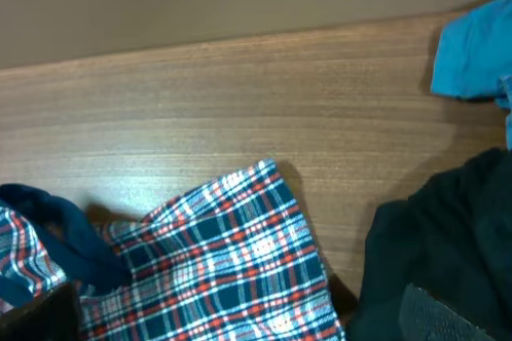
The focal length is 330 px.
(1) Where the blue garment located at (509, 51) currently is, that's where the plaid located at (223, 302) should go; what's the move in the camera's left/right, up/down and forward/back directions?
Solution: Right 24.3 cm, up 22.3 cm, back 3.4 cm.
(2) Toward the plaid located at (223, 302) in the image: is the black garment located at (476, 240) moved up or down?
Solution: Down.
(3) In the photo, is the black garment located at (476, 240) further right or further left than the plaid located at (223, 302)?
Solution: Right.
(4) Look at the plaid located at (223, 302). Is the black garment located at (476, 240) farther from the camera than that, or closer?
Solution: Closer.
